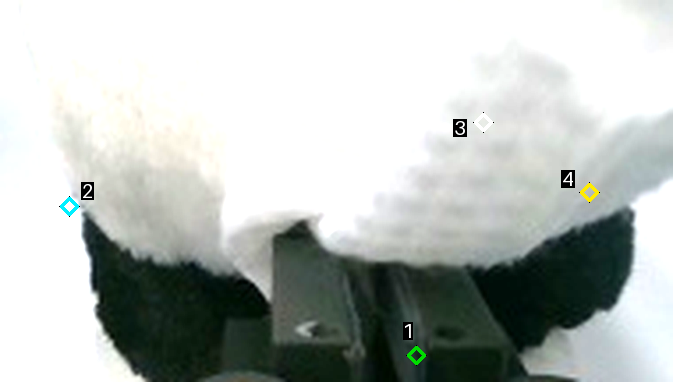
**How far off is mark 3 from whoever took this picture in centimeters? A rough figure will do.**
8 cm

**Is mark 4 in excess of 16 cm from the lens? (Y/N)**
N

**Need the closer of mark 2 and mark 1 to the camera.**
Mark 1

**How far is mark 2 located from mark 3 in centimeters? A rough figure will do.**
30 cm

